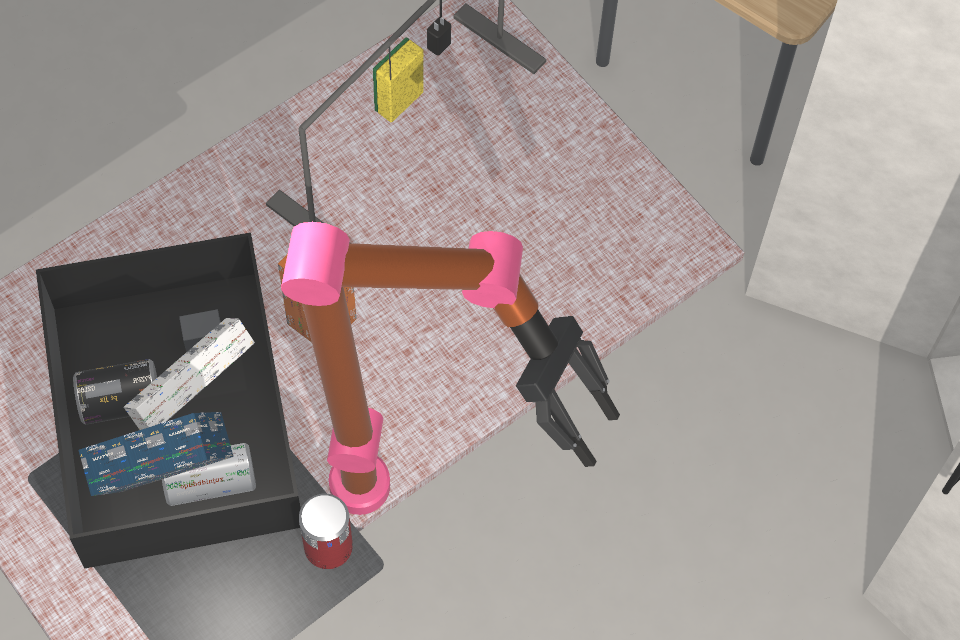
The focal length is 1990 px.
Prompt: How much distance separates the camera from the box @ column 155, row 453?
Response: Approx. 2.57 metres

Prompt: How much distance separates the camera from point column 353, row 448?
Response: Approx. 2.55 metres

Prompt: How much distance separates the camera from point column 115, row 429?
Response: Approx. 2.77 metres

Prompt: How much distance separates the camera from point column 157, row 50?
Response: Approx. 4.06 metres

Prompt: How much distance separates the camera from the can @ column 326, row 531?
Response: Approx. 2.58 metres

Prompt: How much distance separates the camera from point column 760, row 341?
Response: Approx. 3.80 metres

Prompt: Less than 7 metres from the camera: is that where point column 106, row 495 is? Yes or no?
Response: Yes

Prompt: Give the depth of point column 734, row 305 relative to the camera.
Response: Approx. 3.83 metres

